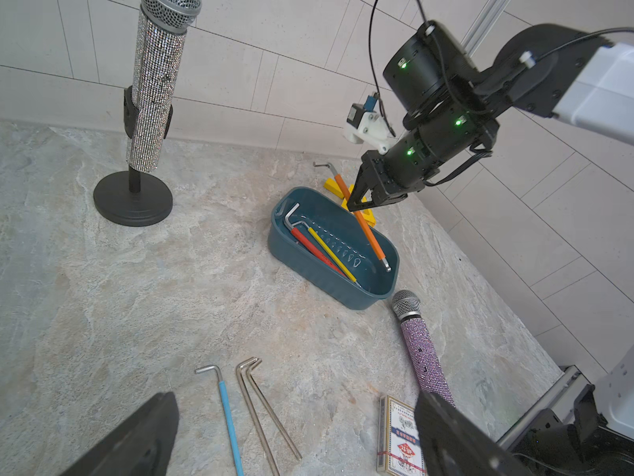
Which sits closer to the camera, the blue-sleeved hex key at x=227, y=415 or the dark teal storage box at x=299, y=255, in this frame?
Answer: The blue-sleeved hex key.
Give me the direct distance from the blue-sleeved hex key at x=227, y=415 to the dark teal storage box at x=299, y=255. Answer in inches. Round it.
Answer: ~9 inches.
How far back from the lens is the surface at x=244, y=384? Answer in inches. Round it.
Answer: ~12 inches.
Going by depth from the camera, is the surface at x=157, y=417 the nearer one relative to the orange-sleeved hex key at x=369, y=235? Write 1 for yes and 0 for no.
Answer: 1
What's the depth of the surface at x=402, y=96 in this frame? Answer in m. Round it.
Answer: ~0.34 metres.
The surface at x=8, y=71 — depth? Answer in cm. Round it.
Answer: ~37 centimetres.
